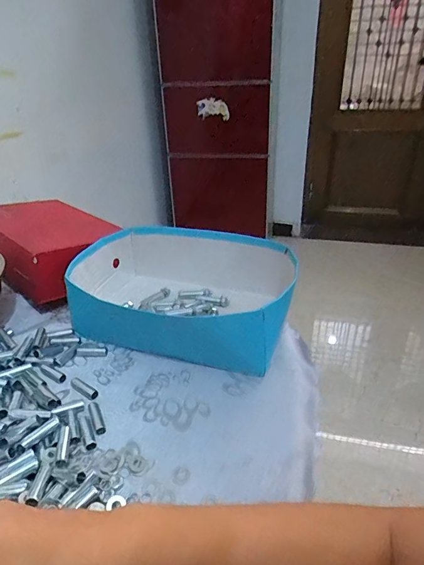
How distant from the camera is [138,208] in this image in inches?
82.08

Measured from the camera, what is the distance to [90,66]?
1649mm

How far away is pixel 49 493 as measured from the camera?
1.104 ft

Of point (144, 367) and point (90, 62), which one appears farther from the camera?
point (90, 62)

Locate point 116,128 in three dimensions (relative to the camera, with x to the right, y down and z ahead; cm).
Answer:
(-44.6, -72.1, 178.9)

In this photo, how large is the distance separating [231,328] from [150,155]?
1680 millimetres

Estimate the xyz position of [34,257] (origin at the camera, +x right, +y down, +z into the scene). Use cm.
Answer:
(-25.6, -3.6, 55.4)

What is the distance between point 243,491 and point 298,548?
0.096 metres

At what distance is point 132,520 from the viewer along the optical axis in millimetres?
258

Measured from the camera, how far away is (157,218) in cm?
221.2

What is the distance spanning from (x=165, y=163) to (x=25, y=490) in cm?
190.3

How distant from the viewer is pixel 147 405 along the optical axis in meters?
0.441

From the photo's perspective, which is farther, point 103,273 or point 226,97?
point 226,97

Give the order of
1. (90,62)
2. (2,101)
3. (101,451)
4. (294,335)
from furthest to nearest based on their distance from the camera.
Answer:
(90,62), (2,101), (294,335), (101,451)

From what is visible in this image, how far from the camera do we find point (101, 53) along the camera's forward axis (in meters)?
1.629

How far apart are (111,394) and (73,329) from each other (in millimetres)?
142

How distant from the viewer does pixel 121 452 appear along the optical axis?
0.385 metres

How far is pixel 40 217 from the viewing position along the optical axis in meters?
0.720

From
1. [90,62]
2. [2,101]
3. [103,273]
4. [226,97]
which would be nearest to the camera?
[103,273]

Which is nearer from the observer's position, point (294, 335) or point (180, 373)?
point (180, 373)

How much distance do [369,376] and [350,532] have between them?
1.457 metres

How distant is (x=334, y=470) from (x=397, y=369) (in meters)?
0.576

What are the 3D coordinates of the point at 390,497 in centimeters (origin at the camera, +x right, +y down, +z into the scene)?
(53.3, 64.3, 114.5)
